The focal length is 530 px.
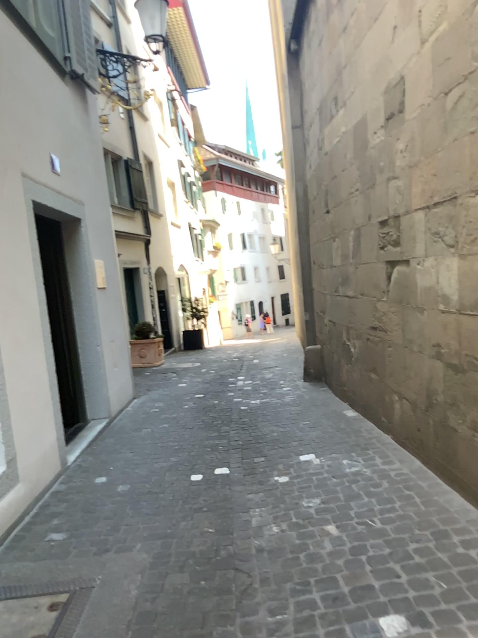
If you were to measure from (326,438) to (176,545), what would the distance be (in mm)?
1862

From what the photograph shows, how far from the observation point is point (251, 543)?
8.90 feet

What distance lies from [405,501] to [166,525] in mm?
1344

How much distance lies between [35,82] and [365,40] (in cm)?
265

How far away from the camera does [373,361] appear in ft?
14.1

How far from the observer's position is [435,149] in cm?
294

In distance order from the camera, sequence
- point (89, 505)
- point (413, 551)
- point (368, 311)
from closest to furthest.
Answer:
point (413, 551)
point (89, 505)
point (368, 311)

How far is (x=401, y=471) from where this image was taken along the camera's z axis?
3.39 meters

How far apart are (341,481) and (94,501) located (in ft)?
5.23

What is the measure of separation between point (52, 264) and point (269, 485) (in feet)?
9.54

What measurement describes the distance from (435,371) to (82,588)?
2.20m

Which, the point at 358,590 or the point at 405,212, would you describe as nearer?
the point at 358,590

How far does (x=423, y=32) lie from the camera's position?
3004 mm

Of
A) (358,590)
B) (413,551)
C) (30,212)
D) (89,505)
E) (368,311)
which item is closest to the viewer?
(358,590)

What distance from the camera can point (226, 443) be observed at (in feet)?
14.8

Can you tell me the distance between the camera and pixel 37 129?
14.1 feet

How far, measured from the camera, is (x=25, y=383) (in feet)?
11.5

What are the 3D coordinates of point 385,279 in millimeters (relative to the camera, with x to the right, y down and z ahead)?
(1072, -279, 3896)

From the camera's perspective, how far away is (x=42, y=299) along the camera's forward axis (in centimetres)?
395

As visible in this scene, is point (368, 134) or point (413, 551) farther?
point (368, 134)

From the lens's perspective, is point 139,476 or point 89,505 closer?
point 89,505

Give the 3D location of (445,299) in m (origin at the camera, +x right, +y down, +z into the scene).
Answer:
(1.13, -0.10, 2.90)

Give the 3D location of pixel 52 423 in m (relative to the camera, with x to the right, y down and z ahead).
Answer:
(-1.38, 0.78, 3.90)
